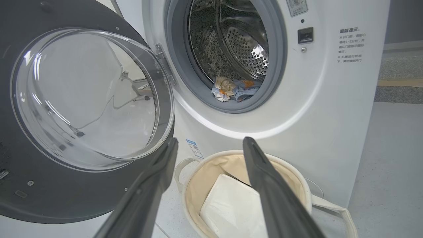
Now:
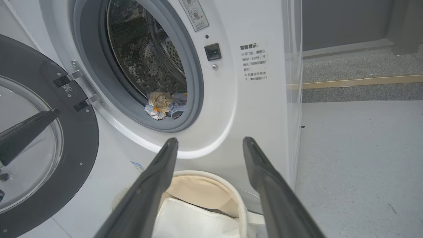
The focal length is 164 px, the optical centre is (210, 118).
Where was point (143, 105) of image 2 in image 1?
[209, 88]
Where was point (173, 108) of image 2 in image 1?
[238, 92]
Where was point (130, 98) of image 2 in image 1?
[199, 80]
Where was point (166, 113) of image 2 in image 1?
[230, 96]
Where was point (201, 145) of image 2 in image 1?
[264, 127]
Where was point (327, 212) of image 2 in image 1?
[387, 213]
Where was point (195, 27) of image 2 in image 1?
[292, 12]
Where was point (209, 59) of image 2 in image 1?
[299, 42]
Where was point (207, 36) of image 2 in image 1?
[302, 20]
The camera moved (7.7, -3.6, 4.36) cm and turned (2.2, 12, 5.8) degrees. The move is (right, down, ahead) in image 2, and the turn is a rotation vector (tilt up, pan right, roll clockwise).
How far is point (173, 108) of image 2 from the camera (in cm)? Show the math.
Match in image 1: (238, 92)
Lens distortion: small
Corrected for the turn = (238, 92) rotated by (-2.2, -12, -5.8) degrees = (201, 98)
Shift in x = 201 − 173 = 28 px
Pixels from centre = 201 − 210 = -9 px
Depth = (focal length × move right − pixels from centre × move ahead) / shift = (164 × 7.7 − (-9) × 4.36) / 28 = (1262.8 − (-39.24)) / 28 = 1302.04 / 28 = 46.5 cm
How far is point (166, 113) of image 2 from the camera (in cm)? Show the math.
Match in image 1: (230, 96)
Lens distortion: small
Corrected for the turn = (230, 96) rotated by (-2.2, -12, -5.8) degrees = (194, 102)
Shift in x = 194 − 166 = 28 px
Pixels from centre = 194 − 210 = -16 px
Depth = (focal length × move right − pixels from centre × move ahead) / shift = (164 × 7.7 − (-16) × 4.36) / 28 = (1262.8 − (-69.76)) / 28 = 1332.56 / 28 = 47.6 cm
